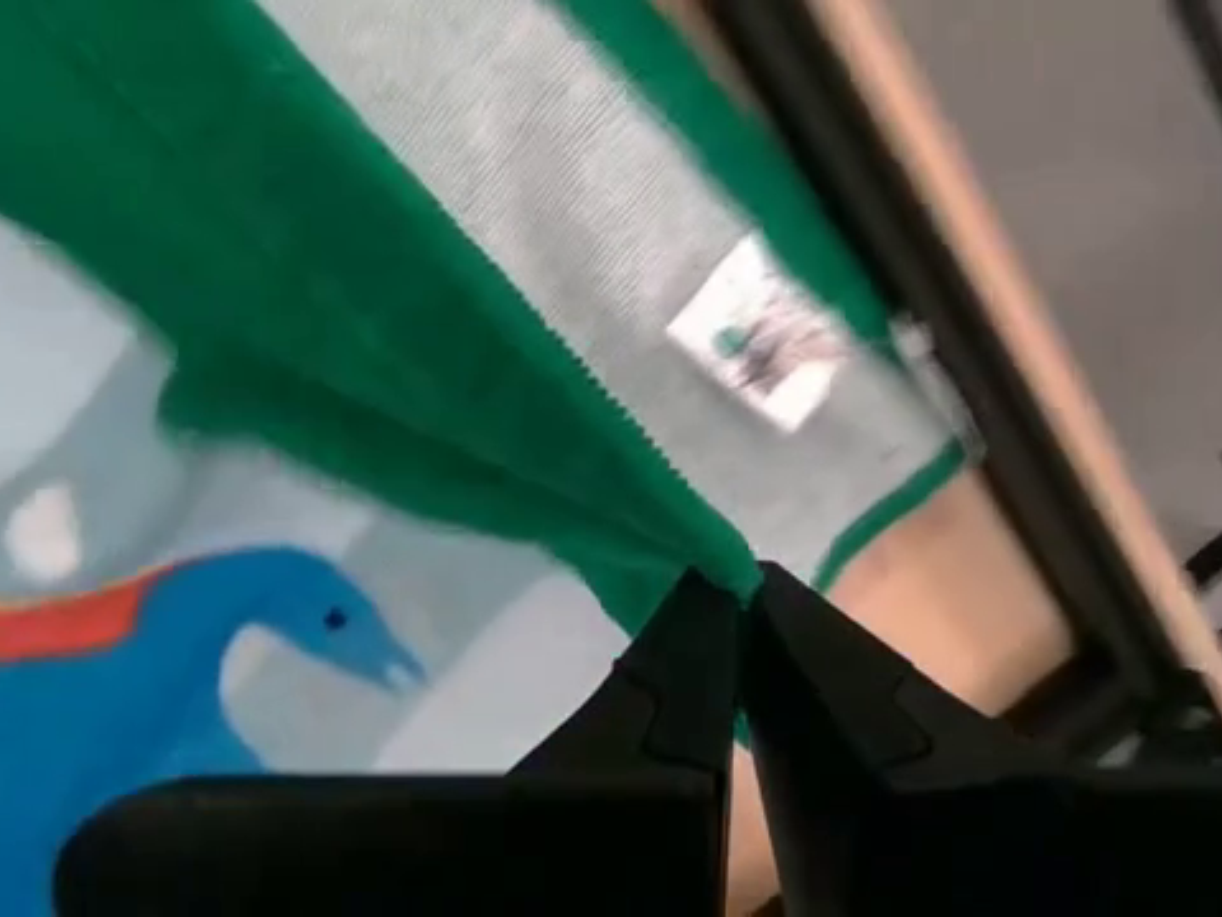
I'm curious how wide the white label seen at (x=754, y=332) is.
4.5 centimetres.

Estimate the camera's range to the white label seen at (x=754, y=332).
22.3 centimetres.

